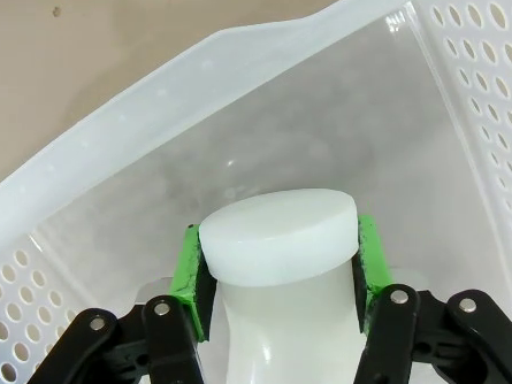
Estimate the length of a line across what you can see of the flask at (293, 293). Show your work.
Real span ≈ 4.3 cm
Edge pixels: (223, 302), (353, 287)
Apparent span = √((353 - 223)² + (302 - 287)²) = 131 px
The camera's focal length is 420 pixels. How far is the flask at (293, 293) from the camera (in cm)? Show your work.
Distance from the camera = focal length × real span / apparent span = 420 × 4.3 / 131 = 13.8 cm
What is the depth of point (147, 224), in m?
0.165
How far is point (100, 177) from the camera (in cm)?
8.6
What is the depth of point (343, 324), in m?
0.127
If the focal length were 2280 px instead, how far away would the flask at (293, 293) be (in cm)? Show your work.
Distance from the camera = focal length × real span / apparent span = 2280 × 4.3 / 131 = 74.8 cm
